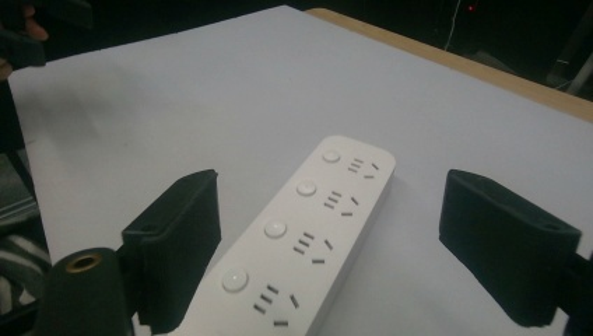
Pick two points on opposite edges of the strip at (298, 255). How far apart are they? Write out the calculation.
True span ≈ 6.6 cm
Edge pixels: (250, 226), (336, 278)
Span in the image = √((336 - 250)² + (278 - 226)²) = 100 px
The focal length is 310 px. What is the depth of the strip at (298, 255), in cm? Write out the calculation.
Distance from the camera = focal length × true span / span in the image = 310 × 6.6 / 100 = 20.5 cm
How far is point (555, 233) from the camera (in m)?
0.062
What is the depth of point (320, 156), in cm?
25.8
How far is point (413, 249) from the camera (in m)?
0.229
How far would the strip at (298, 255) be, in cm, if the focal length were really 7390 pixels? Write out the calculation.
Distance from the camera = focal length × true span / span in the image = 7390 × 6.6 / 100 = 487.7 cm
